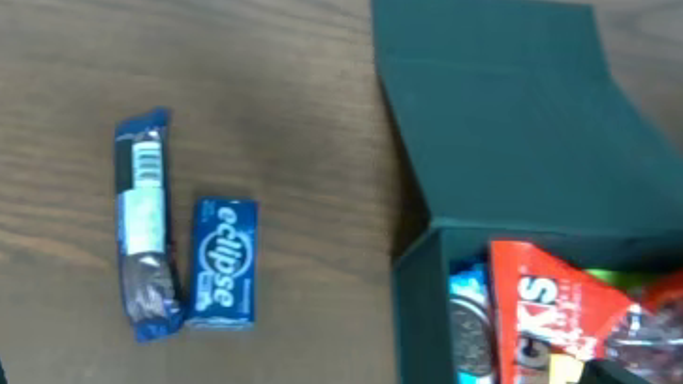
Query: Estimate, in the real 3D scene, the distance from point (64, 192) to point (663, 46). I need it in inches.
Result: 19.8 inches
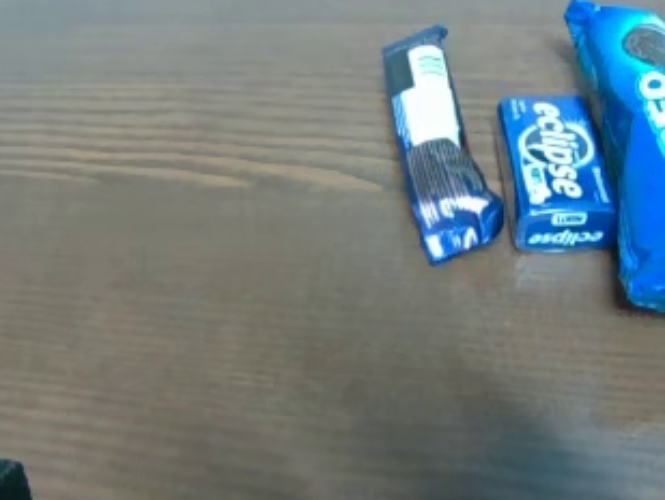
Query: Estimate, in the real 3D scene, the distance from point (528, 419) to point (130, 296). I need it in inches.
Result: 6.4 inches
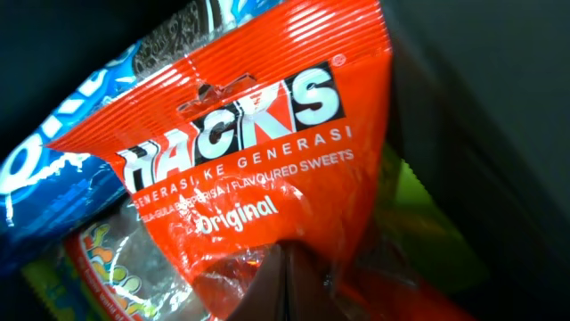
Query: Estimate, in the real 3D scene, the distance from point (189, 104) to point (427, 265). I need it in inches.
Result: 4.8 inches
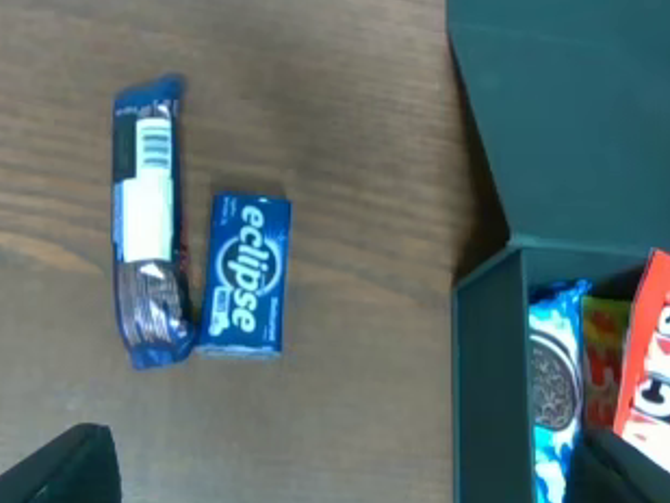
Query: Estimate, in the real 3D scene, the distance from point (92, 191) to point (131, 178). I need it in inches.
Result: 1.3 inches
